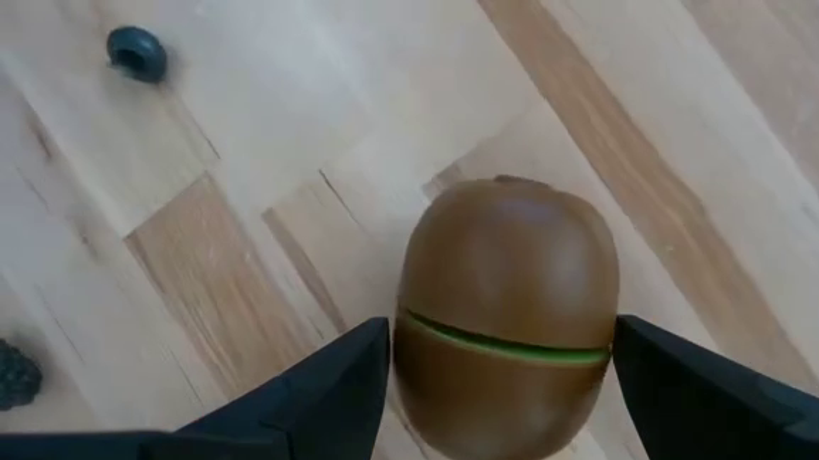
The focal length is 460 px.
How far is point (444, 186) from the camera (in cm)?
13.4
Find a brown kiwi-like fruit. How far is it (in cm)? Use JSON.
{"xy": [508, 296], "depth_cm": 9.1}
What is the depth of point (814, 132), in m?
0.122
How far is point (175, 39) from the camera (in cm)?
14.1
